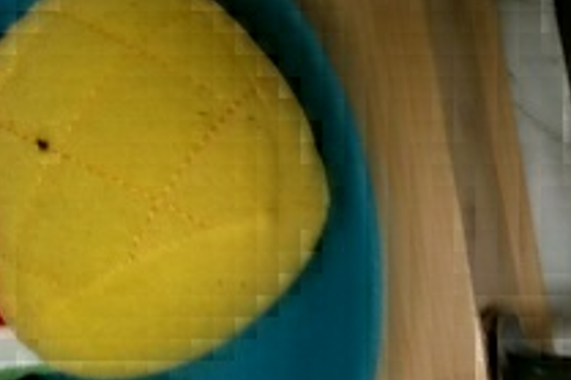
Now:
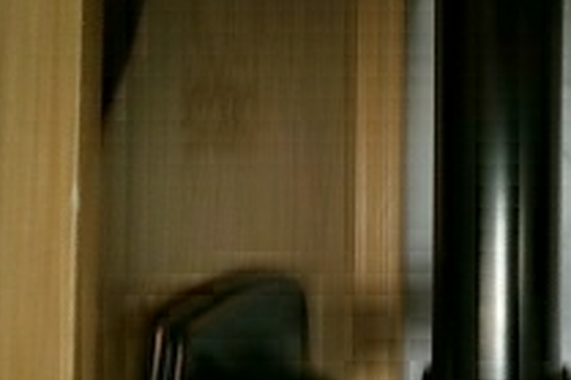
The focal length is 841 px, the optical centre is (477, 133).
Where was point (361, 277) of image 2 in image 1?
[527, 306]
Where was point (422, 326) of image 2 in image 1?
[564, 333]
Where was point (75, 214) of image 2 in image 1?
[467, 278]
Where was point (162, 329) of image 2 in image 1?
[488, 332]
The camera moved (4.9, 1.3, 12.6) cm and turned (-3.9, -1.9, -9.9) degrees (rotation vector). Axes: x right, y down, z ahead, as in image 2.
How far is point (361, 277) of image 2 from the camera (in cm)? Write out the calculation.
In image 1: (527, 306)
Lens distortion: small
Corrected for the turn = (527, 306) rotated by (3.9, 1.9, 9.9) degrees = (529, 256)
Parallax in x = 529 − 361 = 168 px
Pixels from centre = 529 − 477 = 52 px
Depth = (focal length × move right − pixels from centre × move ahead) ÷ parallax = (841 × 4.9 − 52 × 12.6) ÷ 168 = (4120.9 − 655.2) ÷ 168 = 3465.7 ÷ 168 = 20.6 cm
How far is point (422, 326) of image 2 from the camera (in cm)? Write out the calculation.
In image 1: (564, 333)
Lens distortion: small
Corrected for the turn = (564, 333) rotated by (3.9, 1.9, 9.9) degrees = (560, 288)
Parallax in x = 560 − 422 = 138 px
Pixels from centre = 560 − 477 = 83 px
Depth = (focal length × move right − pixels from centre × move ahead) ÷ parallax = (841 × 4.9 − 83 × 12.6) ÷ 138 = (4120.9 − 1045.8) ÷ 138 = 3075.1 ÷ 138 = 22.3 cm
